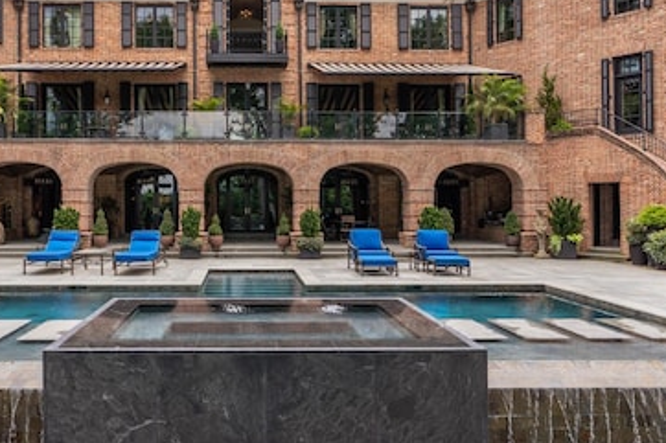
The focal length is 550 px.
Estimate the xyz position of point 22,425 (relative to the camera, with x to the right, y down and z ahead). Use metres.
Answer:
(-3.35, 2.20, 5.79)

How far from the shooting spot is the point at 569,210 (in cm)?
1893

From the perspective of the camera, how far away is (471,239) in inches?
899

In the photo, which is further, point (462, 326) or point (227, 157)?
point (227, 157)

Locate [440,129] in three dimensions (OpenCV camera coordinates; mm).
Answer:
(3619, -3253, 19696)

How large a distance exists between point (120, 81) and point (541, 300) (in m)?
17.1

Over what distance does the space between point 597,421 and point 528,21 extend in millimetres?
18405

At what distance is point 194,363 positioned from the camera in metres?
4.30

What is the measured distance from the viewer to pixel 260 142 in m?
18.6

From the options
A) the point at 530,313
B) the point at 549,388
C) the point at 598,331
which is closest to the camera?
the point at 549,388

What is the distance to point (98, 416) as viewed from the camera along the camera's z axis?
4188 mm

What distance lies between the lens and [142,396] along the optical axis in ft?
13.9

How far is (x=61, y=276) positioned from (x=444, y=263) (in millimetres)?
9393

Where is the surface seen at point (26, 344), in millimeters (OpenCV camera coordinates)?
(-4420, 1780, 7631)

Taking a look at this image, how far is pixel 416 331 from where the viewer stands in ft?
17.2

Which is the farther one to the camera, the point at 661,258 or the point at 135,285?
the point at 661,258

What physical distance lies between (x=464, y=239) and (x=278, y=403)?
19.0 meters

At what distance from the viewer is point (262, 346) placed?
4.50 m

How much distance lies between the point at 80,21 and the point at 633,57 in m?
20.4

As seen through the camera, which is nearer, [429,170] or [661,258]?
[661,258]

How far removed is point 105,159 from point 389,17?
1279 cm

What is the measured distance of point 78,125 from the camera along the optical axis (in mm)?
17695

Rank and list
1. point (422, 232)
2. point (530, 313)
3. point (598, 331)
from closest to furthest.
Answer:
1. point (598, 331)
2. point (530, 313)
3. point (422, 232)
